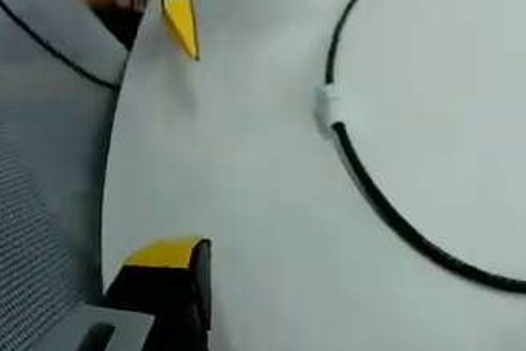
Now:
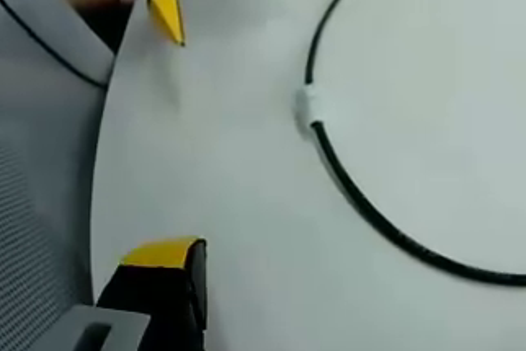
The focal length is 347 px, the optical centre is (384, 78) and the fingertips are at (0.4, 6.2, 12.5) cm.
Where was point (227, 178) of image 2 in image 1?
[242, 180]
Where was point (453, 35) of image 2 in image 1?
[474, 31]
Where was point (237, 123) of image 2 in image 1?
[254, 123]
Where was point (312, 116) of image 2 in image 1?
[333, 117]
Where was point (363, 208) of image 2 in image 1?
[384, 211]
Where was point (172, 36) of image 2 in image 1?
[185, 48]
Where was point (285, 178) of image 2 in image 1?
[303, 180]
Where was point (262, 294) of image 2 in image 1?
[273, 298]
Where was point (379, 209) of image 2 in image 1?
[401, 213]
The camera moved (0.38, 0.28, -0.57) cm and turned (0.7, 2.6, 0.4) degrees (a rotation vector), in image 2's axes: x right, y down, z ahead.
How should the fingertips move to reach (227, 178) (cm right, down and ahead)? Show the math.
Match in image 1: (242, 180)
Lens distortion: too large to triangulate
Depth: about 19.5 cm
Right of the camera: about -9.8 cm
Down from the camera: about 6.3 cm
From the fingertips = (right, down, depth) - fingertips = (-9.8, 6.3, 19.5) - (0.4, 6.2, 12.5) = (-10.2, 0.1, 7.0) cm
Is that point where the fingertips would close? no
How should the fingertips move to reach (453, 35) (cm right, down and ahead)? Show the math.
Match in image 1: (474, 31)
Lens distortion: small
Corrected for the turn = (474, 31) rotated by (-0.7, -2.6, -0.4) degrees = (457, 35)
Disparity in x = 457 - 453 = 4 px, too small to triangulate
Depth: about 32.6 cm
Right of the camera: about 6.6 cm
Down from the camera: about -4.2 cm
From the fingertips = (right, down, depth) - fingertips = (6.6, -4.2, 32.6) - (0.4, 6.2, 12.5) = (6.2, -10.4, 20.1) cm
Is that point where the fingertips would close? no
